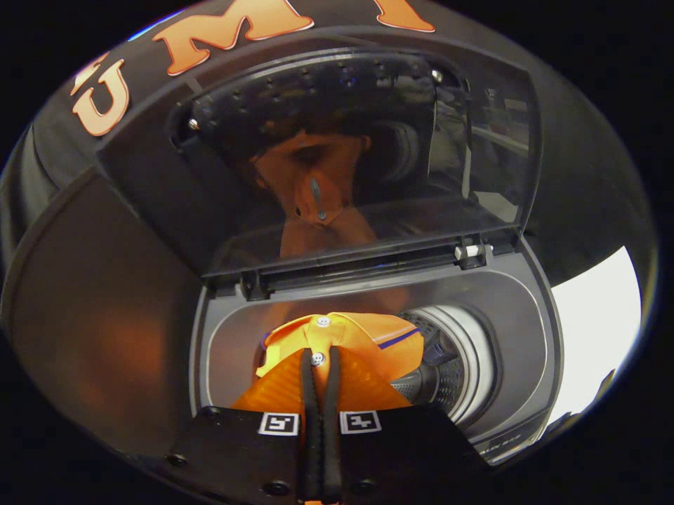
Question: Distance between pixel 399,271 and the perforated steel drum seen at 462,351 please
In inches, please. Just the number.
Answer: 5.8

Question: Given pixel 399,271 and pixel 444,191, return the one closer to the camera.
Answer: pixel 444,191

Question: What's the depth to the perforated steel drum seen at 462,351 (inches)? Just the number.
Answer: 8.6

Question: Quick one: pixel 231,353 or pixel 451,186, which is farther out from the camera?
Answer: pixel 231,353

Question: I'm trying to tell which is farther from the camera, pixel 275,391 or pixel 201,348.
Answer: pixel 201,348

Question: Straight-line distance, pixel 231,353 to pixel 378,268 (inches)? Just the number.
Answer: 7.8

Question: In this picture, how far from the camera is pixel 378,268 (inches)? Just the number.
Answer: 9.1

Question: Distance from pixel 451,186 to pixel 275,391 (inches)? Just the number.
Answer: 7.9

